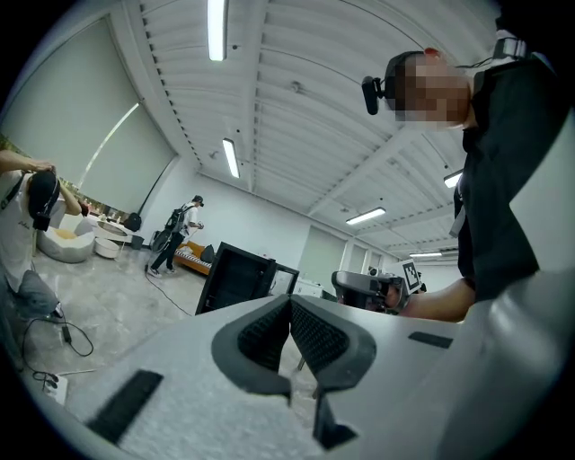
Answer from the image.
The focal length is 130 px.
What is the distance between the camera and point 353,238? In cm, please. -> approximately 446.1 centimetres
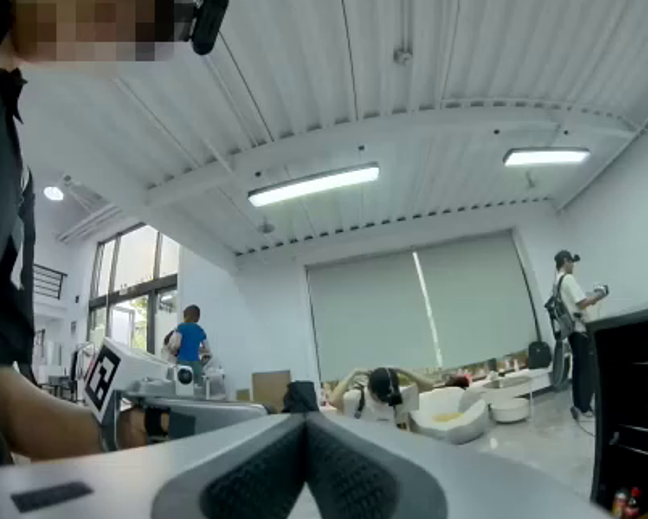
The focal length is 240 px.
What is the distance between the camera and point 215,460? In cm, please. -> approximately 5.2 centimetres
